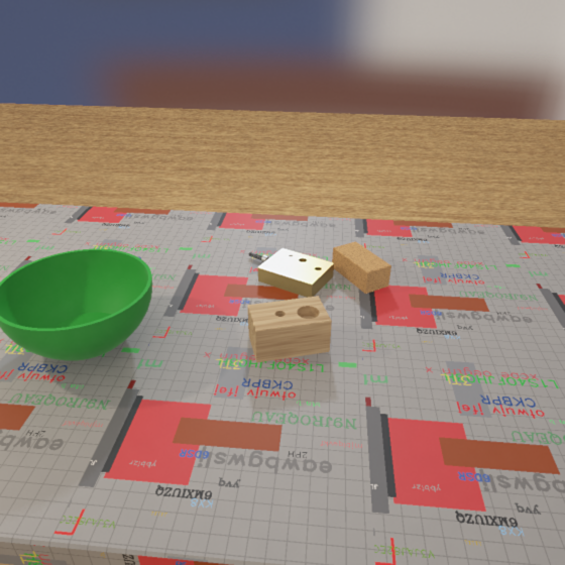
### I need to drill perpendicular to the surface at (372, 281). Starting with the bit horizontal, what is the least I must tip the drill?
0 degrees

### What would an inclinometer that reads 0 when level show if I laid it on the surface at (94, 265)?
76 degrees

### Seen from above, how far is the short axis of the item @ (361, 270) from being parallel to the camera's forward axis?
61 degrees

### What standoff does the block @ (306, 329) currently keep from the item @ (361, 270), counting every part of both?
8.1 cm

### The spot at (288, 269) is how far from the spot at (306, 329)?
12.6 cm

